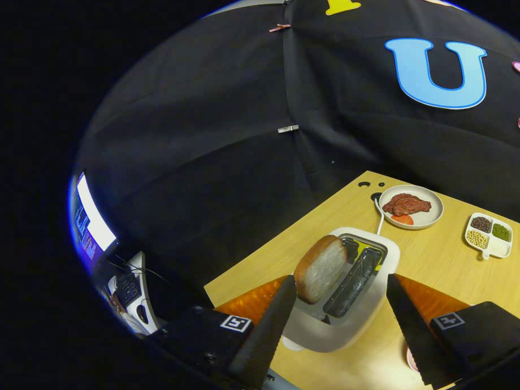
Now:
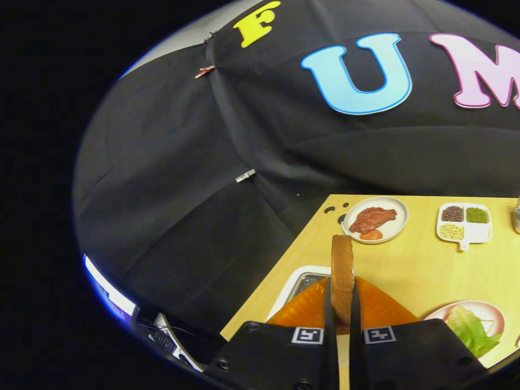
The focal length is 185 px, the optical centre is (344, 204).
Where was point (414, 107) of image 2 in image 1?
[480, 115]
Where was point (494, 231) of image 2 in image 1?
[512, 251]
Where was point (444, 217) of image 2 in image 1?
[473, 224]
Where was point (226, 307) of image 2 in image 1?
[220, 259]
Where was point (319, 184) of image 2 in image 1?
[358, 158]
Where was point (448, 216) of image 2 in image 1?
[477, 224]
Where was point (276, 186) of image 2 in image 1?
[314, 147]
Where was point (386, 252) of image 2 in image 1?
[413, 240]
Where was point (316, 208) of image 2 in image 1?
[349, 179]
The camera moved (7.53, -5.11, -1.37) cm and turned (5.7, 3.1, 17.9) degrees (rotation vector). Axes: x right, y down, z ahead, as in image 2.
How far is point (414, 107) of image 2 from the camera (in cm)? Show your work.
Same point in image 1: (480, 115)
Lens distortion: too large to triangulate
Estimated depth ≈ 45.2 cm
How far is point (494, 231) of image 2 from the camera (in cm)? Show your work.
Same point in image 1: (512, 251)
Lens distortion: too large to triangulate
Estimated depth ≈ 38.5 cm
